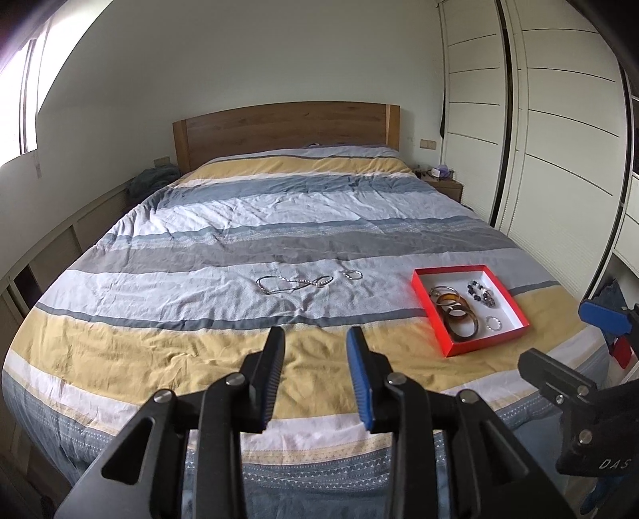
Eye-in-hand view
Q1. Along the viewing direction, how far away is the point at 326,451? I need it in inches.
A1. Roughly 9.3 in from the viewpoint.

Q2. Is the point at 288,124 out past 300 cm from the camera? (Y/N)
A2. N

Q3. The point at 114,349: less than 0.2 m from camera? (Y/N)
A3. N

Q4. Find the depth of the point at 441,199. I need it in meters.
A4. It's 1.019 m away.

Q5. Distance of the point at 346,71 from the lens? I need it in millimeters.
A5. Approximately 1487 mm.

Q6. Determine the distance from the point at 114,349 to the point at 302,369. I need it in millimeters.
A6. Approximately 375 mm.

